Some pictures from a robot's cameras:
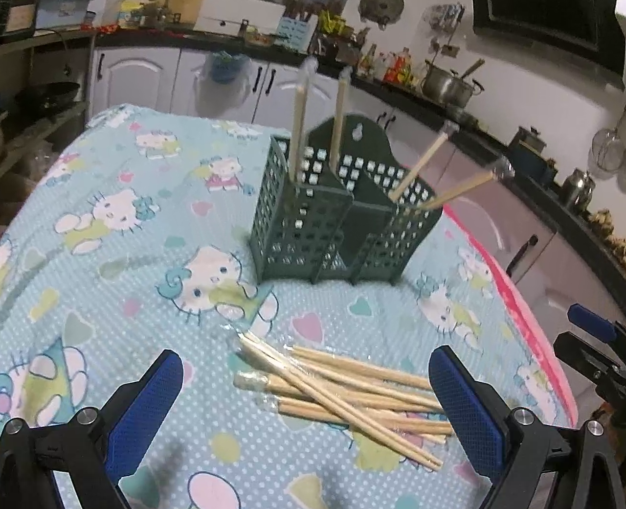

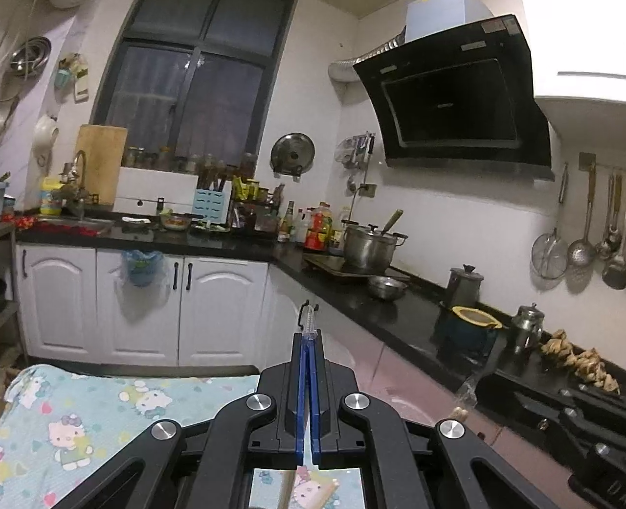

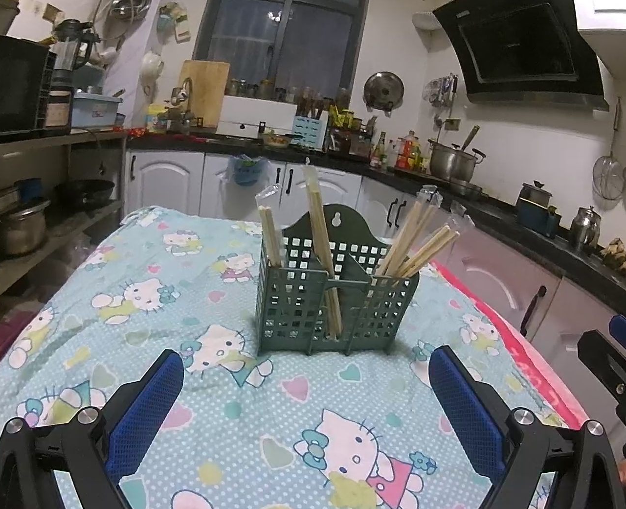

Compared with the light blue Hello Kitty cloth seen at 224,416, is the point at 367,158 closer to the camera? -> No.
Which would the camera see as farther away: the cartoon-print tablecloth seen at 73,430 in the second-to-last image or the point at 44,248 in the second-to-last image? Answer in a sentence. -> The point at 44,248 in the second-to-last image is deeper.
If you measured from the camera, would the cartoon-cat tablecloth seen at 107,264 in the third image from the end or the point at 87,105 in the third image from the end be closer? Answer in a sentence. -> The cartoon-cat tablecloth seen at 107,264 in the third image from the end sits closer.
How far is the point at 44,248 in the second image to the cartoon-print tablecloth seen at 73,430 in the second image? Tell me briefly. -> Roughly 100 centimeters.
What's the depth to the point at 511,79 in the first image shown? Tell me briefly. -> Approximately 103 centimeters.
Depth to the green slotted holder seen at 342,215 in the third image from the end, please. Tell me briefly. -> Close to 26 centimeters.
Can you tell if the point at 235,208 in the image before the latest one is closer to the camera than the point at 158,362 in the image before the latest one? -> No.
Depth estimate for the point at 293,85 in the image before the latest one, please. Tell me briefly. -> Depth: 185 centimeters.
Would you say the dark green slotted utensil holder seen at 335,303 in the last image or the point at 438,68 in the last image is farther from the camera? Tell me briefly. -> The point at 438,68 in the last image.
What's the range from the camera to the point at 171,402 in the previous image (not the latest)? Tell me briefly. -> 52 centimeters, roughly.
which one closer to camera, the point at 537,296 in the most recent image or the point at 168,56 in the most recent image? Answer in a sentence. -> The closer one is the point at 537,296 in the most recent image.
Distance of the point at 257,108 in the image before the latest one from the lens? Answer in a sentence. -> The camera is 187 centimeters from the point at 257,108 in the image before the latest one.
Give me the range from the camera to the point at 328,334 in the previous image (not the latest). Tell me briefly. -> Around 100 centimeters.
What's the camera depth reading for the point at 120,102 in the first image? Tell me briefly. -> About 106 centimeters.
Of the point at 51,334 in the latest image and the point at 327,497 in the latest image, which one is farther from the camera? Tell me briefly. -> Farther: the point at 51,334 in the latest image
